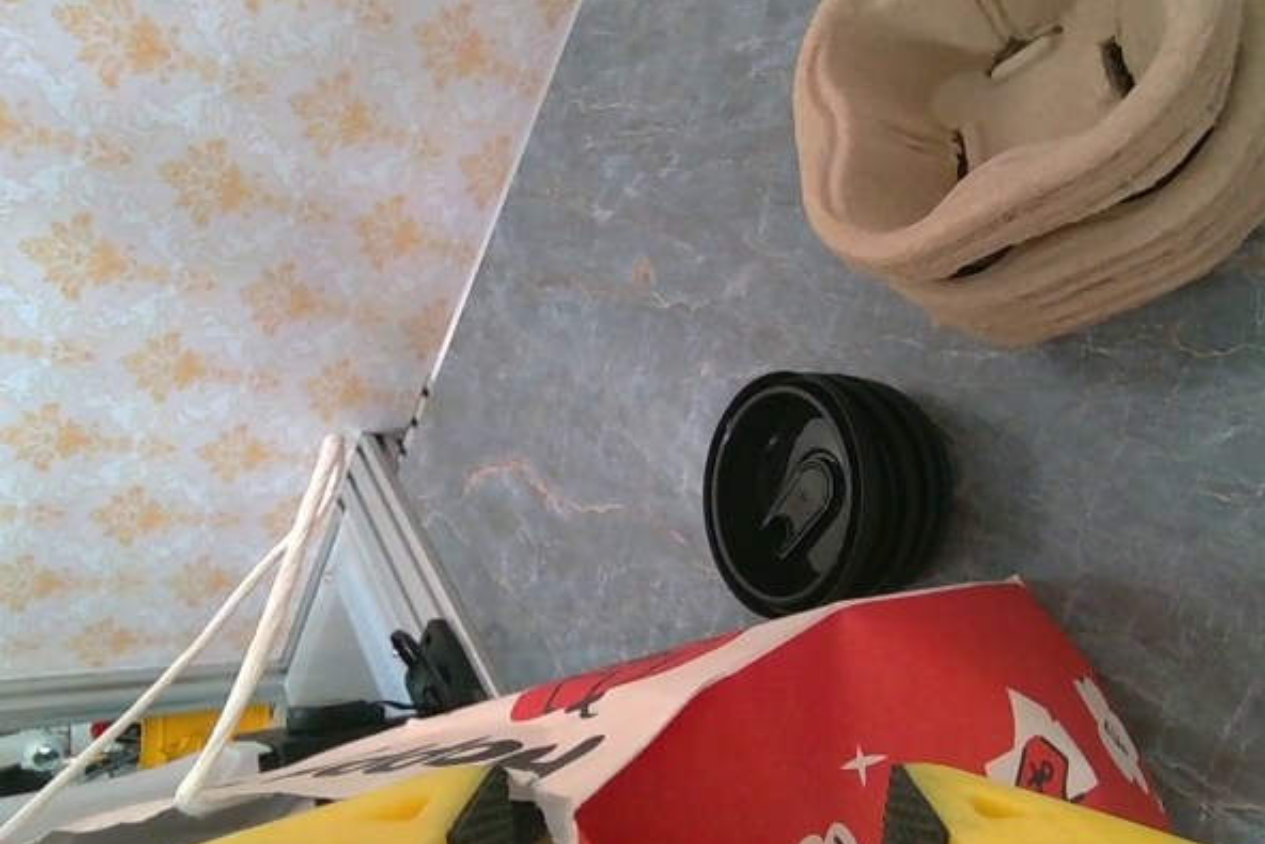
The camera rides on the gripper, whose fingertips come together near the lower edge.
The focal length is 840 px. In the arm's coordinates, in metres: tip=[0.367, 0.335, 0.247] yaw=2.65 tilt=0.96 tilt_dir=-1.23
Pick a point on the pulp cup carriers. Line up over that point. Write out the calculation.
Pulp cup carriers: pixel (1069, 154)
Spot straight below the gripper: (1246, 672)
Offset right in the picture ≈ 0.005 m, after correcting for the viewing angle (in raw pixels, the point is left of the landing spot)
Offset up in the picture ≈ 0.115 m
Picture right, in the arm's axes = (cos(yaw), sin(yaw)) = (cos(2.65), sin(2.65)) = (-0.882, 0.472)
Picture up, in the arm's axes = (-sin(yaw), cos(yaw)) = (-0.472, -0.882)
Move = offset right * picture right + offset up * picture up = 0.005 * (-0.882, 0.472) + 0.115 * (-0.472, -0.882) = (-0.059, -0.099) m
Goal = tip + move = (0.367, 0.335) + (-0.059, -0.099) = (0.308, 0.236) m
Distance to move = sqrt((-0.059)^2 + (-0.099)^2) = 0.115 m
Lined up before moving (within 0.02 m)? 0.115 >= 0.02, so no
